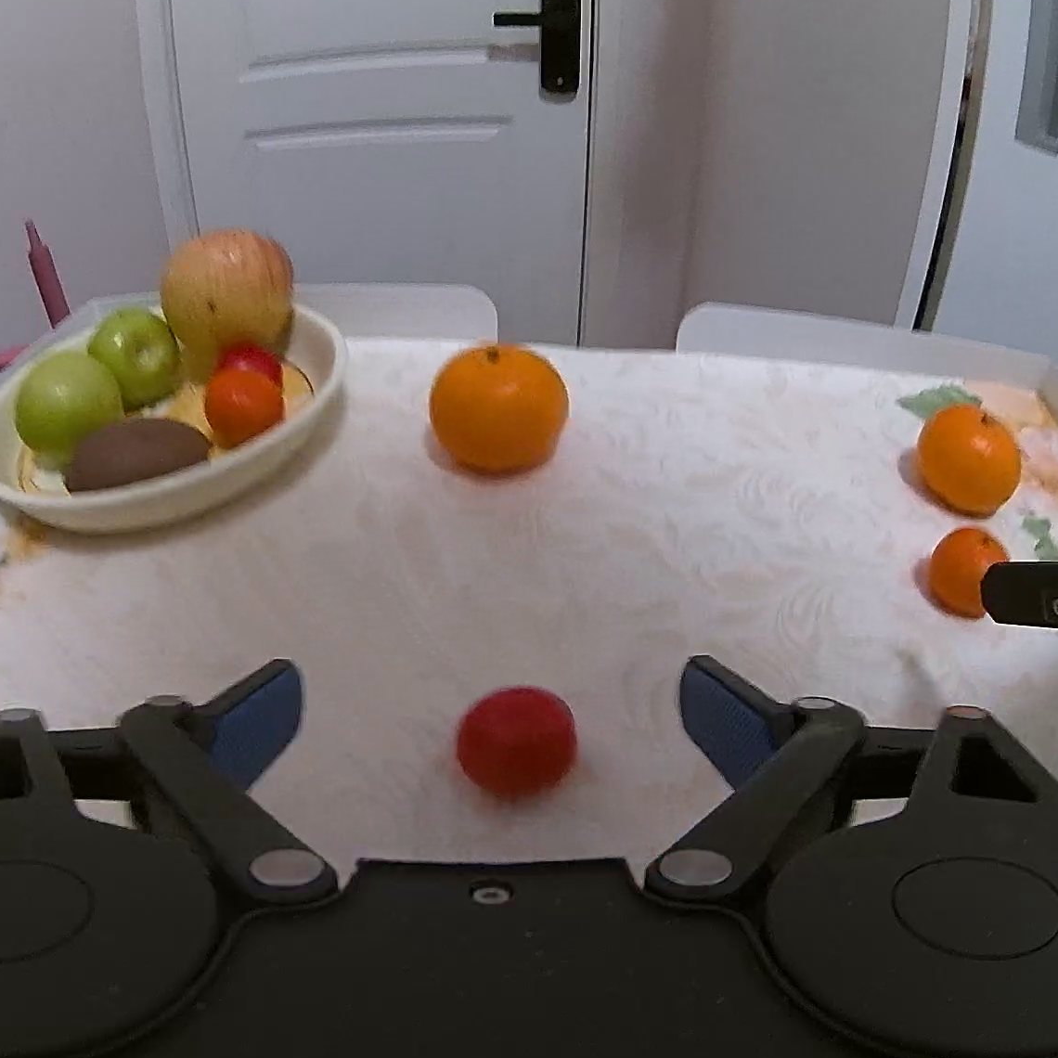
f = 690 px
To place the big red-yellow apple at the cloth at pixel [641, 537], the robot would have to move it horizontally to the right in the image.
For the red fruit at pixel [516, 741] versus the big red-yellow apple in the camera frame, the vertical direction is down.
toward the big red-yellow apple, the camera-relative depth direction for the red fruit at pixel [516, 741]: farther
